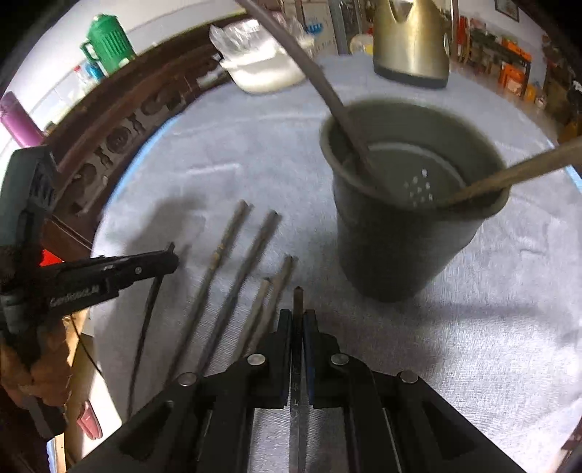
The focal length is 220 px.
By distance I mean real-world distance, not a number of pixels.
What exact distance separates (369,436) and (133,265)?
16.0 centimetres

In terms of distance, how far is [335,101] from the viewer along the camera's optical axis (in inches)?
2.76

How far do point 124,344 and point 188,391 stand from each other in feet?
0.58

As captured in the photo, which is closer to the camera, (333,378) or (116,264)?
(333,378)

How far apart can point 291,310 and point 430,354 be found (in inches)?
3.80

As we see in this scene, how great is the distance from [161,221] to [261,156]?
13.5 centimetres

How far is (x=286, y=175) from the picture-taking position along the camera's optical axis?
0.20 meters

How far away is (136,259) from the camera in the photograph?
0.429 ft

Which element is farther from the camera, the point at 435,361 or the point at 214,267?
the point at 214,267

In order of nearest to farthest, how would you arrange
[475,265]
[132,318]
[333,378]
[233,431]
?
[233,431] → [333,378] → [475,265] → [132,318]

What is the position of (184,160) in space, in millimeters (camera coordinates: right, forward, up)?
(-156, 270, 137)

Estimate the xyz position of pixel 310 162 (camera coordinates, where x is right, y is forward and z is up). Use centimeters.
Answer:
(1.6, 20.8, 9.3)

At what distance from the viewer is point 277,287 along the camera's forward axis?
0.15m

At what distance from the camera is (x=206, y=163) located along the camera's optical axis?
249mm

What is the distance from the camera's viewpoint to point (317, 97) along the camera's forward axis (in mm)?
278

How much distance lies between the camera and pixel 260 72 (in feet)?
0.91

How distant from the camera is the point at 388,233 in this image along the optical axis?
6.8cm
